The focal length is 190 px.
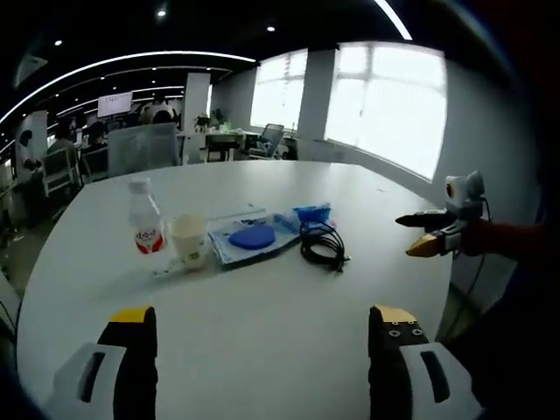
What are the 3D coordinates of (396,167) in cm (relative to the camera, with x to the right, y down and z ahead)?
(149.7, -65.1, 178.3)

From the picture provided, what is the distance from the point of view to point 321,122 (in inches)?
103.60

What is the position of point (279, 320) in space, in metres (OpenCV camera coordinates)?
(0.013, 0.151, 0.258)

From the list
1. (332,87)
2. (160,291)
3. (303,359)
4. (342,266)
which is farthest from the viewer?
(332,87)

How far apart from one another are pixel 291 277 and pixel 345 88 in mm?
2947

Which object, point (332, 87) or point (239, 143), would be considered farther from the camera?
point (239, 143)

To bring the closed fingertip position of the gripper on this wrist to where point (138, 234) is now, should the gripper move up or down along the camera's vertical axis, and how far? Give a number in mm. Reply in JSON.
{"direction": "up", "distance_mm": 33}

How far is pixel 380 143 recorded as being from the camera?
1937 mm

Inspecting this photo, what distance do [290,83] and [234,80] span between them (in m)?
2.925

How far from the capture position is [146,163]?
884mm

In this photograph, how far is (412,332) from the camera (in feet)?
0.207

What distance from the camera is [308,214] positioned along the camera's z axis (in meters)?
0.481

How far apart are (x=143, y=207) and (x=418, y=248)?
1.248 ft

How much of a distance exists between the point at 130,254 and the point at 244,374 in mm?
343

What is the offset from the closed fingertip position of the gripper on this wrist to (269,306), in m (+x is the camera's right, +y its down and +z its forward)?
(-0.001, 0.086, 0.155)

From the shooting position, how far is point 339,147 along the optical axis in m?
2.443

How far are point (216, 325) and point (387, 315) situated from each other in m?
0.237

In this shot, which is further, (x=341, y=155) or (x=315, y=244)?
(x=341, y=155)

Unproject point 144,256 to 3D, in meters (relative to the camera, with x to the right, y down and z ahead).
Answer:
(-0.273, 0.075, 0.330)

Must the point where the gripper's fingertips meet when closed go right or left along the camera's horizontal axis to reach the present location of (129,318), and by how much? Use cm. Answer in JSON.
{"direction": "left", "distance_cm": 7.7}

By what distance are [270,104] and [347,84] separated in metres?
2.029

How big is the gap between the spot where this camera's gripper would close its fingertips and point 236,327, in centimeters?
16.4

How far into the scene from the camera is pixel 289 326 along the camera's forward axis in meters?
0.250

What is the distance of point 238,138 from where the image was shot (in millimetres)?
2965

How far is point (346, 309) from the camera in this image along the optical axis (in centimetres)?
27.8

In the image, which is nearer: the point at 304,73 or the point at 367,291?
the point at 367,291

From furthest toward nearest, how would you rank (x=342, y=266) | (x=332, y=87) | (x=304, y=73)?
1. (x=304, y=73)
2. (x=332, y=87)
3. (x=342, y=266)
